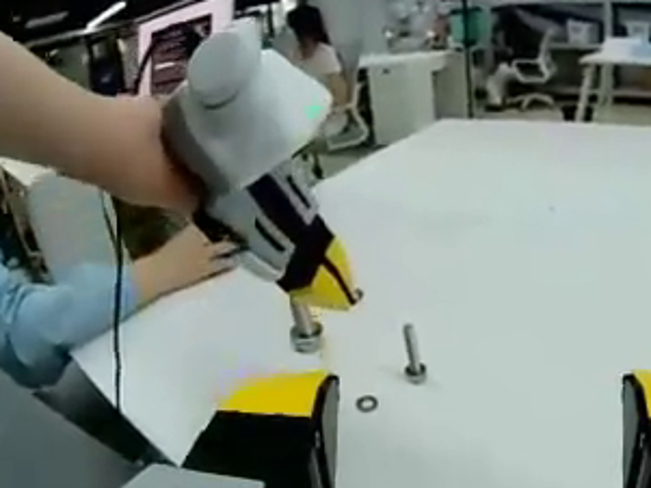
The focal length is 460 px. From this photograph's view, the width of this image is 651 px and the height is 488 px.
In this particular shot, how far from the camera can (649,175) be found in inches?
26.49

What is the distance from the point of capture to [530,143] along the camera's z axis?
976 millimetres

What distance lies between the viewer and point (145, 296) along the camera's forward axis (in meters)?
0.63

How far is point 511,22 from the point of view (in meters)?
4.71

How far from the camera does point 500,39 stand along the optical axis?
4.88 m

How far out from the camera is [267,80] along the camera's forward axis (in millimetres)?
212

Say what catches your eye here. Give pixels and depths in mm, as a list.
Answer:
- stud [414,355]: 394 mm
- washer [366,404]: 389 mm

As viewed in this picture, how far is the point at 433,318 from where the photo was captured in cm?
48.1

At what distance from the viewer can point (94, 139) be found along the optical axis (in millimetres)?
235

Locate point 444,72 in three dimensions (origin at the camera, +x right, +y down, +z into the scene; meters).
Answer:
(1.054, -1.579, 3.866)

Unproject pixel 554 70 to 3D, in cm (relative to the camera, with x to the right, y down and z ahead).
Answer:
(248.4, -192.7, 430.8)

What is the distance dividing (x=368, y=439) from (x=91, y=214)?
1.34 metres

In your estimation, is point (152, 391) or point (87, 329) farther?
point (87, 329)

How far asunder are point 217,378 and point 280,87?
0.34 meters

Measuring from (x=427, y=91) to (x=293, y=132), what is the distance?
12.268 ft

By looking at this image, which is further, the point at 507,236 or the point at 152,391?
the point at 507,236

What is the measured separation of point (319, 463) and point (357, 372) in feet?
1.16
